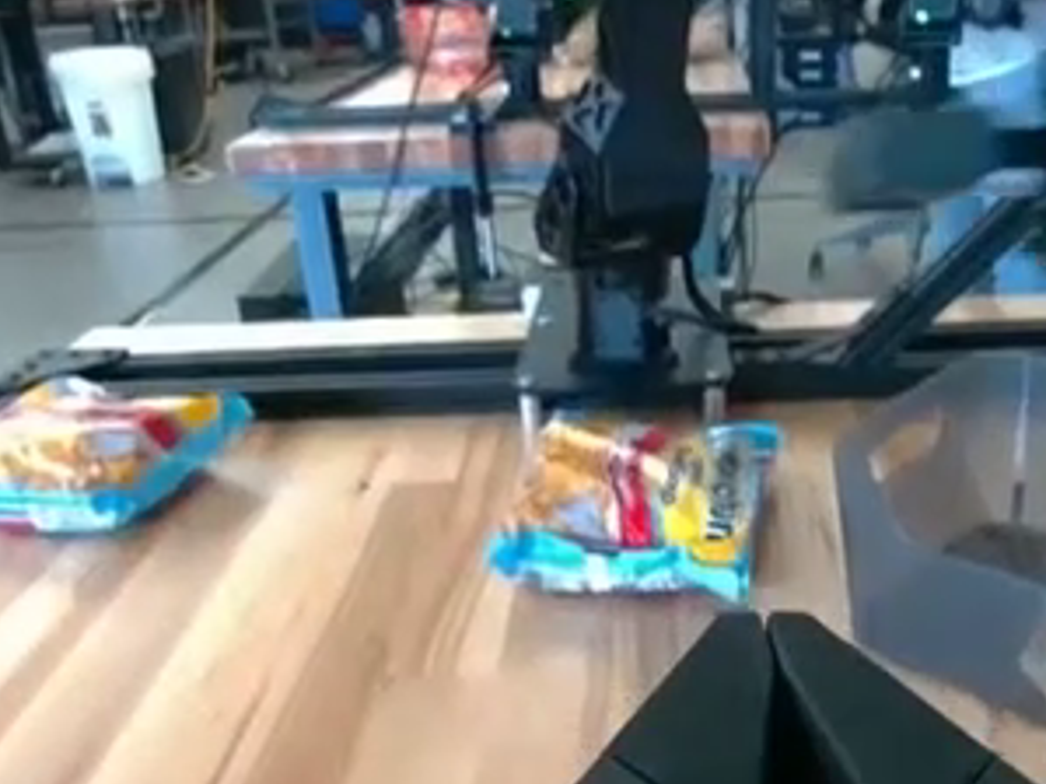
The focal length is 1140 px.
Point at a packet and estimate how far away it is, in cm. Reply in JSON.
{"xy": [638, 495], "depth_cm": 49.6}
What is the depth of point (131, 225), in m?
4.566
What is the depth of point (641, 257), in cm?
64.0
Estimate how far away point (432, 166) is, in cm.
161.2
